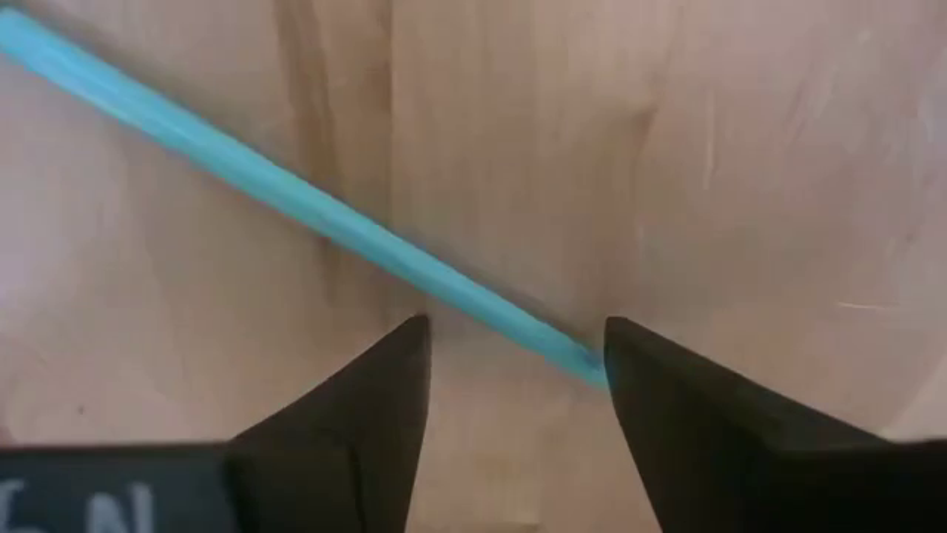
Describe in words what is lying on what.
The light blue stick is lying on the wooden surface.
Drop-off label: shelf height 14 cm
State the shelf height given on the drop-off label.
14 cm
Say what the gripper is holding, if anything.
nothing, its jaws are open
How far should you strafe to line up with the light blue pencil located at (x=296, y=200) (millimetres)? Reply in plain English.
I need to move sideways to line up with the light blue pencil located at (x=296, y=200), and the move is 39mm to the left.
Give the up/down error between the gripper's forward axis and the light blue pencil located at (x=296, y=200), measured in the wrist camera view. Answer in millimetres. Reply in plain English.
Seen from the wrist camera, the light blue pencil located at (x=296, y=200) sits off the gripper axis vertically, at 39mm up.
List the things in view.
A thin light blue stick, a wooden surface and the dark jaws of a gripper are in view.
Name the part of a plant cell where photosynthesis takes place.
the chloroplast
